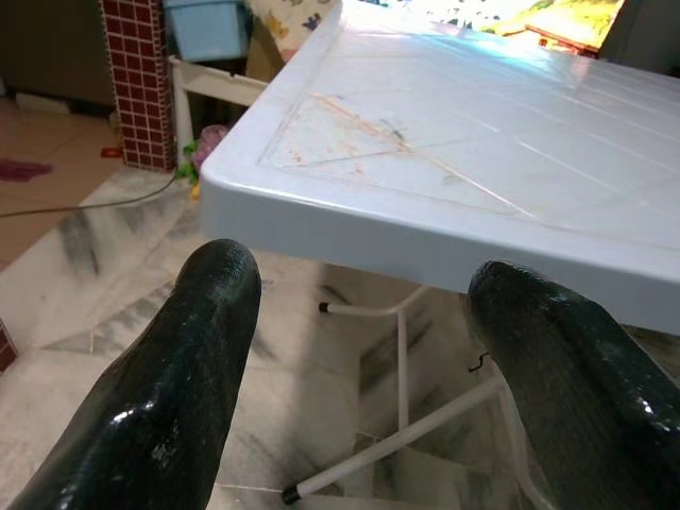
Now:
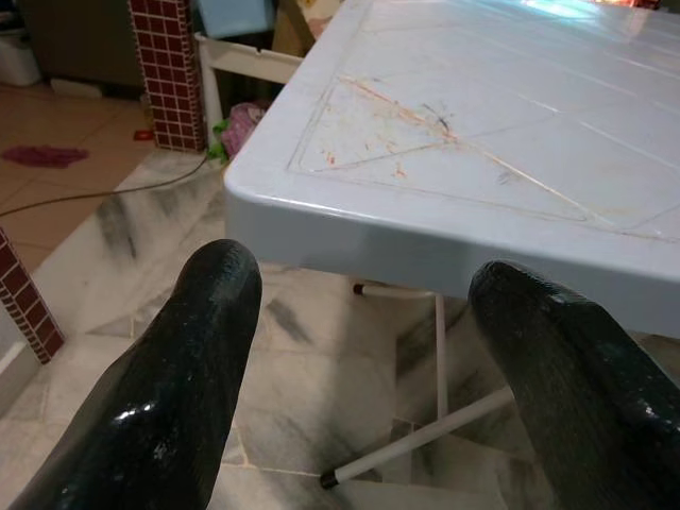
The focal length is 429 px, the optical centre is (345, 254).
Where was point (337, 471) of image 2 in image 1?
[299, 485]
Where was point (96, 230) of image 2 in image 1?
[57, 244]
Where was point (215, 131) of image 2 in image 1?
[185, 151]
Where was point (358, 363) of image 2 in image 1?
[322, 379]
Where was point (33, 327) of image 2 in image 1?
out of view
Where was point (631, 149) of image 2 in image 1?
[559, 164]
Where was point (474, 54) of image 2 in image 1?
[429, 82]
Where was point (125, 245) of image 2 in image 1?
[88, 261]
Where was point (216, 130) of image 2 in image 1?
[186, 150]
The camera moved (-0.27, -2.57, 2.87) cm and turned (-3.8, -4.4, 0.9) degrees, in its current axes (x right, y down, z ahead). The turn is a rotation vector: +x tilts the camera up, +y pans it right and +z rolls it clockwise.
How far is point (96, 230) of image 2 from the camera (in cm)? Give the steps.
In image 1: (57, 244)
Lens distortion: small
Corrected for the turn = (57, 244) rotated by (3.8, 4.4, -0.9) degrees = (101, 221)
Disparity in y = 221 − 230 = -9 px, too small to triangulate
Depth ≈ 117.6 cm
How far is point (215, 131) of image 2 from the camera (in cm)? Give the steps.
In image 1: (185, 151)
Lens distortion: small
Corrected for the turn = (185, 151) rotated by (3.8, 4.4, -0.9) degrees = (217, 126)
Disparity in y = 126 − 131 = -5 px, too small to triangulate
Depth ≈ 147.4 cm
